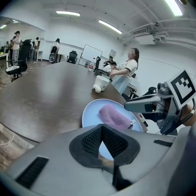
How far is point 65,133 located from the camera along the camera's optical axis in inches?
2.60

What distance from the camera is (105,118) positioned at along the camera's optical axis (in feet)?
0.662

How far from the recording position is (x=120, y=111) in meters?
0.282

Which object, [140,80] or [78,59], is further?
[78,59]

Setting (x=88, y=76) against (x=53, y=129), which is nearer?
(x=53, y=129)

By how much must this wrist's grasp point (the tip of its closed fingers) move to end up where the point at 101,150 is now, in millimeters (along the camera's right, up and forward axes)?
(-8, -74, 1)

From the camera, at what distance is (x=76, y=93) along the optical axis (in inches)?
11.56

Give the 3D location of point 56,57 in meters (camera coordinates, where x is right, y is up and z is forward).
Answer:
(-2.635, 2.555, 2.777)

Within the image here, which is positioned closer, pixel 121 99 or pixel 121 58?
pixel 121 99

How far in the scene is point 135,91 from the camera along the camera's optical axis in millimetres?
1514

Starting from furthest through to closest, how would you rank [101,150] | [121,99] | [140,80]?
1. [140,80]
2. [121,99]
3. [101,150]

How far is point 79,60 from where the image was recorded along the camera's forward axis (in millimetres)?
3433

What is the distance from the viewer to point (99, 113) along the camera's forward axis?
0.712 feet

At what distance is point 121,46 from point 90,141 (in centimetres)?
566.6

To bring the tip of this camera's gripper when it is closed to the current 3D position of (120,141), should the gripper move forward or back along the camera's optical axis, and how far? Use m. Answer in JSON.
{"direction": "back", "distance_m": 0.051}

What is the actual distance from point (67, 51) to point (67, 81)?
174.91 inches

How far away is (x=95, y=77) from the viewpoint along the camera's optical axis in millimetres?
680

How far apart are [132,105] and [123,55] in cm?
519.2

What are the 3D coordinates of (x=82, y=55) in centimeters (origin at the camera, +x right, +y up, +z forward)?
(-108.9, 284.0, 328.1)

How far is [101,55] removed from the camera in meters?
3.653

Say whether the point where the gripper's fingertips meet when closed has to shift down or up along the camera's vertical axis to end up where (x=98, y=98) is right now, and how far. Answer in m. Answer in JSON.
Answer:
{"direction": "up", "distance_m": 0.051}

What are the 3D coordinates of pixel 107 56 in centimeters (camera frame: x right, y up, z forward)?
(71.1, 313.2, 379.2)

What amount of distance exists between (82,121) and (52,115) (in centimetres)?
10.2

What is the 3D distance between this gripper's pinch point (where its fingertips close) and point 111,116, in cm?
9.6

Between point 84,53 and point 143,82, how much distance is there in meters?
3.856

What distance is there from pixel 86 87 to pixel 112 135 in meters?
0.347

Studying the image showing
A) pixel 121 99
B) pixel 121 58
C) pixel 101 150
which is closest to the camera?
pixel 101 150
